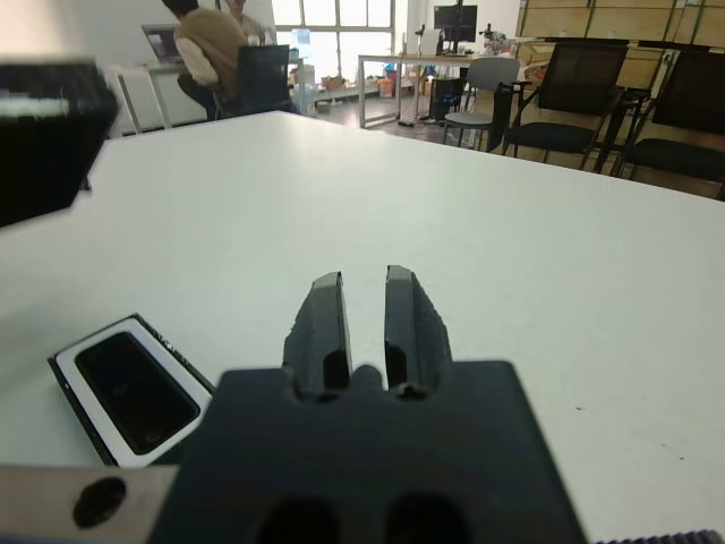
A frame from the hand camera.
Checking: how far is the box at 79,360 from my camera right now? In cm, please. Roughly is fine. Write numbers in words.
Answer:
Eighteen centimetres.
Is pixel 103,448 out past 7.1 centimetres from the camera?
Answer:
Yes.
Guess how far pixel 659,393 is from the lens. In cm, please. Roughly is fine. Write numbers in words.
Answer:
Eighteen centimetres.
Give the depth of the person at 211,47 relative to the camera. In cm, please. Roughly is fine. Write numbers in words.
Answer:
One hundred eighty-eight centimetres.
Is pixel 547,144 less than 400 centimetres away from where the picture was taken?
Answer:
Yes.
Tell me: pixel 572,265 or pixel 459,329, which is nearer the camera?
Answer:
Pixel 459,329.
does pixel 441,109 sit closer to the lens than pixel 694,354 does
Answer:
No.
How far is the person at 211,47 away from the box at 79,360? In cm, please. Roughly is fine. Write numbers in words.
Answer:
Two hundred thirty-four centimetres.
